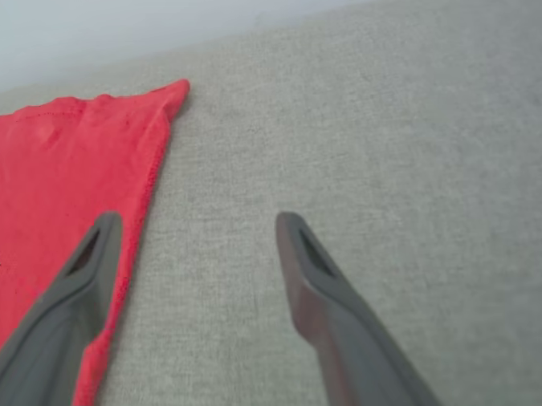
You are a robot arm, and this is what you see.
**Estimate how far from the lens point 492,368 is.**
16.4 cm

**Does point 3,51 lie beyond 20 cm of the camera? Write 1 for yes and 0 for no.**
1

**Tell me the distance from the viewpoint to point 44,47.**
47.5 cm

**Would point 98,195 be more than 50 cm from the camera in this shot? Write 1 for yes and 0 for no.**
0

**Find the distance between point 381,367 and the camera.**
7.0 cm

